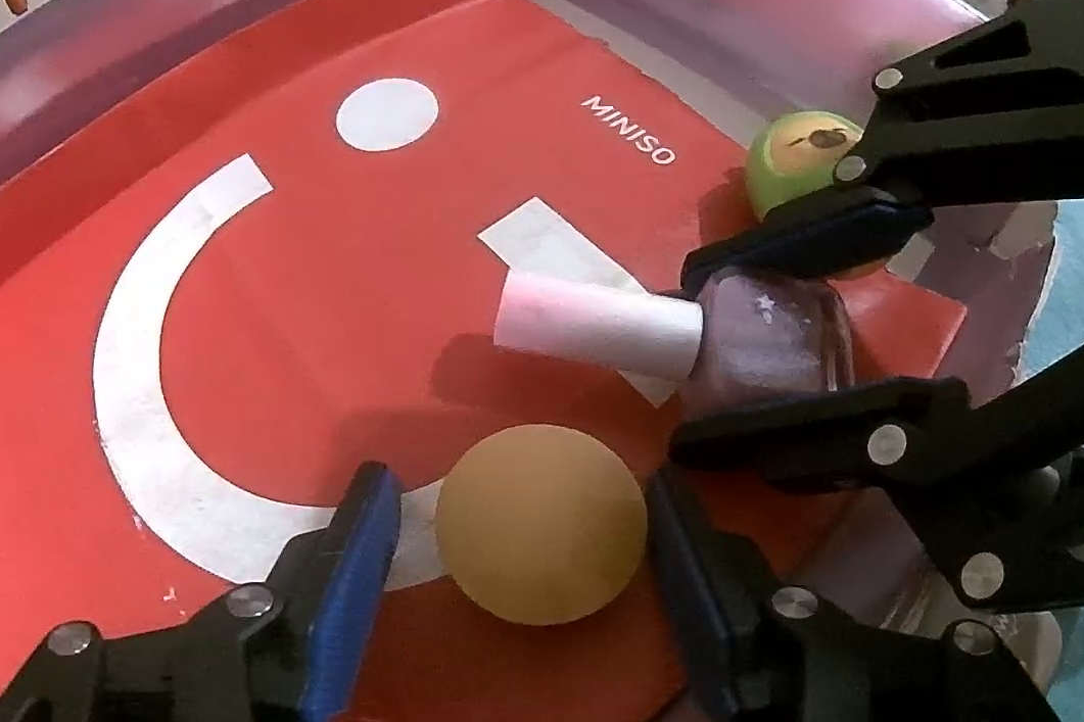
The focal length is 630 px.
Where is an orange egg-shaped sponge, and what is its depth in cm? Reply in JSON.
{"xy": [543, 518], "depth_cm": 10.2}
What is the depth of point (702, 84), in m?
0.205
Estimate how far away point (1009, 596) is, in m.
0.061
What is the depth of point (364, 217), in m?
0.165
